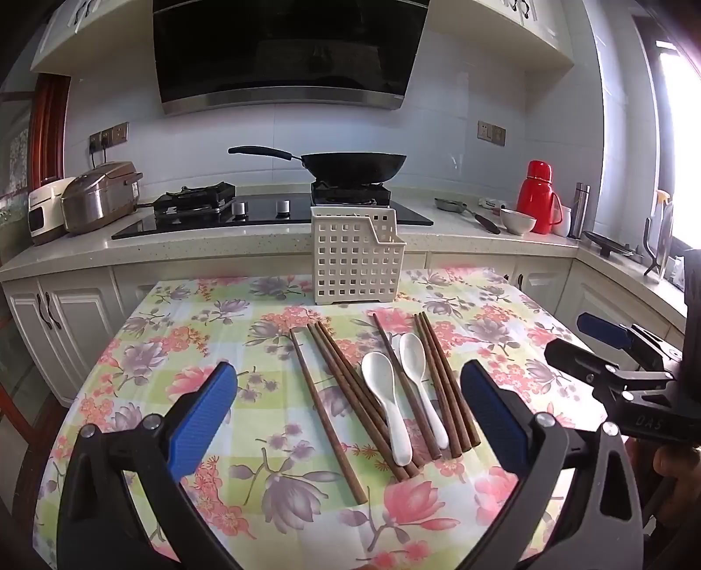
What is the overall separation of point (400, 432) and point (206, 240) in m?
0.451

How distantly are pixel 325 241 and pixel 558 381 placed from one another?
40.6cm

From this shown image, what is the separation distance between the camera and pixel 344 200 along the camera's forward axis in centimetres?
69.4

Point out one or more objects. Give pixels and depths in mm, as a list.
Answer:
- white slotted caddy [356,257]: 415 mm
- flowered worktop [184,333]: 344 mm

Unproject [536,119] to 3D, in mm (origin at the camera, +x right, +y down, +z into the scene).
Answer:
(938, -846, 909)

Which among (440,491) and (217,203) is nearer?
(440,491)

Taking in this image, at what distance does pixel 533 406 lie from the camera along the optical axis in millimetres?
249

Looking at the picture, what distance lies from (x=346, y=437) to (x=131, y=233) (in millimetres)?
623

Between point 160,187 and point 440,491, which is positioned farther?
point 160,187

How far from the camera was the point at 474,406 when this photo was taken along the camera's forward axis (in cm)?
9.6

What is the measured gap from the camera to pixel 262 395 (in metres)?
0.265

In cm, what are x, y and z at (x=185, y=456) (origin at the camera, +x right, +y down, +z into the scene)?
(-5.2, 5.3, 6.2)

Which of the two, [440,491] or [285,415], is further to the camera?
[285,415]

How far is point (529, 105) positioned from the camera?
915 millimetres

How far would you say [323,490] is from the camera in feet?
0.578

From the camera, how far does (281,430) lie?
22.8cm

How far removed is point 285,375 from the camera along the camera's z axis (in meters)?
0.297

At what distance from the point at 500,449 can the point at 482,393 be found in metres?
0.025
